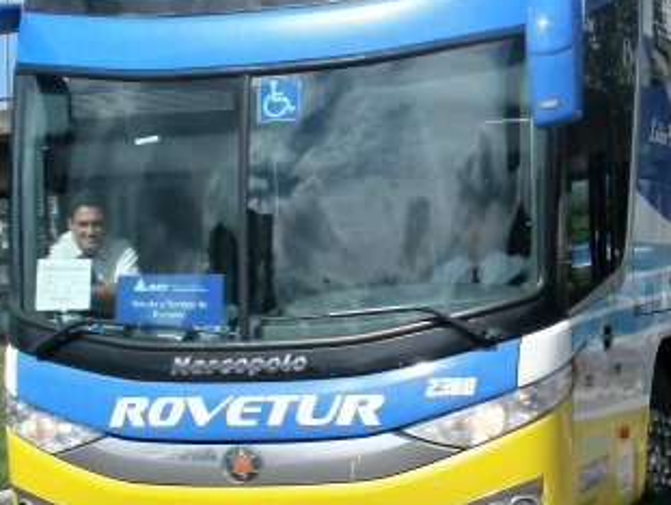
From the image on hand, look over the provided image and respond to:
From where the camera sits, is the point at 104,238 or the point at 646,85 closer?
the point at 104,238

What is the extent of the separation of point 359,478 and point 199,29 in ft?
7.10

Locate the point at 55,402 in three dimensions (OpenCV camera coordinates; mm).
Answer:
(-1281, 683, 7483)

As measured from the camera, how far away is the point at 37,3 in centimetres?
792

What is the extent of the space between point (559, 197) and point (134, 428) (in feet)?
7.03

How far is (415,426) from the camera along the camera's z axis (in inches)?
273

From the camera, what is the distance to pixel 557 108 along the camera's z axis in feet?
21.2

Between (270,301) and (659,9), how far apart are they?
3.60 meters

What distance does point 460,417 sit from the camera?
6.91m

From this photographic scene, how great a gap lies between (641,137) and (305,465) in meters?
2.95

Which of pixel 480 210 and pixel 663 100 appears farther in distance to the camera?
pixel 663 100

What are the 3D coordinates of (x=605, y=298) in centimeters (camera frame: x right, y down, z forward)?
(131, 22, 796)

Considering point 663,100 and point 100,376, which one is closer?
point 100,376

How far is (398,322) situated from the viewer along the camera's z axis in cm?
702

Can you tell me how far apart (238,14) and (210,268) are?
118 cm

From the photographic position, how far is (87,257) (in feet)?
24.8

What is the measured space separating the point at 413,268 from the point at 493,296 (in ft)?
1.21

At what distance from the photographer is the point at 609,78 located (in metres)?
8.08

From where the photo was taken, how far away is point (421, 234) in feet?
23.4

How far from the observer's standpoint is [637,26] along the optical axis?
29.0 ft

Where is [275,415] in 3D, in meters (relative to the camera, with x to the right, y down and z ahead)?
(-0.26, 0.70, 7.05)
